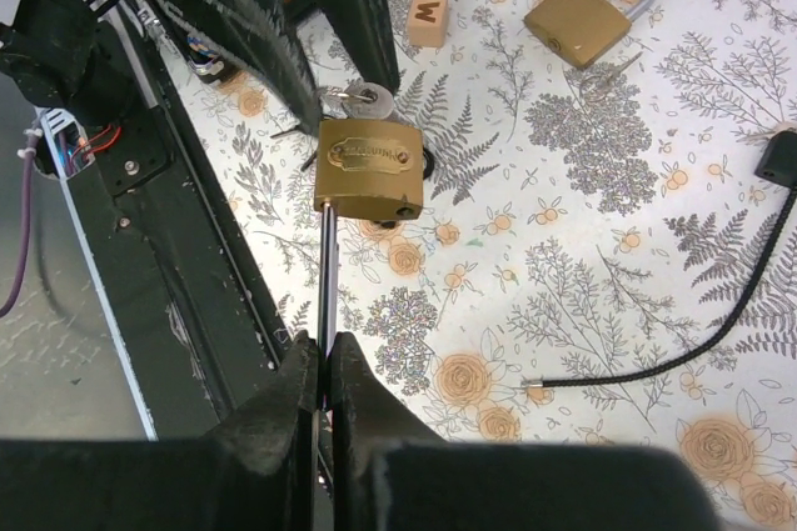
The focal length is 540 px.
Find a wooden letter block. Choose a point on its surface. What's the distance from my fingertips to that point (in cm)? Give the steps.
Where the fingertips would meet: pixel (326, 340), depth ≈ 14.9 cm
Wooden letter block: pixel (428, 20), depth ≈ 45.4 cm
Ahead = object depth − fingertip depth = 45.4 − 14.9 = 30.5 cm
Right of the fingertips ≈ 8.4 cm
Down from the fingertips ≈ -23.2 cm
Straight-line distance = √(ahead² + right² + down²) = √(30.5² + 8.4² + (-23.2)²) = 39.2 cm
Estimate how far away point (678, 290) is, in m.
0.39
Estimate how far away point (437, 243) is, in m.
0.44
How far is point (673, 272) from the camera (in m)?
0.39
